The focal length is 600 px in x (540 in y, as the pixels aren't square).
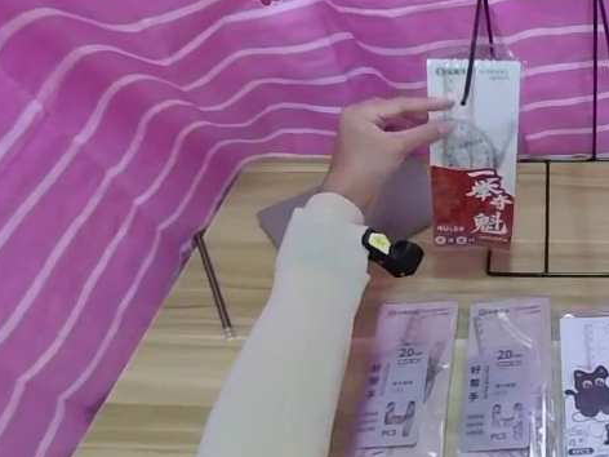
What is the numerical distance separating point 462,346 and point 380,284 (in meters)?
0.13

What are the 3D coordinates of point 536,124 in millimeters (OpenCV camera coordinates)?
(274, -143, 699)

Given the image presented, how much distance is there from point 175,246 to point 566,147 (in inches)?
18.89

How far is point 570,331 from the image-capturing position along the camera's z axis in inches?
21.63

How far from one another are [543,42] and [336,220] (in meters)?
0.34

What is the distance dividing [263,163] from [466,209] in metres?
0.39

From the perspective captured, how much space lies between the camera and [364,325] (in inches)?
25.10

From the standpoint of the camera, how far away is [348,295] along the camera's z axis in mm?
456

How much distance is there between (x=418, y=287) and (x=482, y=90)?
0.819 ft

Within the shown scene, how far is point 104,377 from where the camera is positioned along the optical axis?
26.59 inches

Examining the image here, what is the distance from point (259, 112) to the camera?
789mm

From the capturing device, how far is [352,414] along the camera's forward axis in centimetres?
56.5

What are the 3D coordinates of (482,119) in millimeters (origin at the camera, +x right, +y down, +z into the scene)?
(152, -109, 522)

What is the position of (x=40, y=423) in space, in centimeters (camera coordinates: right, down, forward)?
(-20.4, 17.7, 60.9)

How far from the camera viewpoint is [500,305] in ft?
1.95

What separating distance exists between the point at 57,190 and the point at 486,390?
0.41 m

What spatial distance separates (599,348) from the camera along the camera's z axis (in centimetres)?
52.7

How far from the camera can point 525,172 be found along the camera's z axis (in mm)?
734
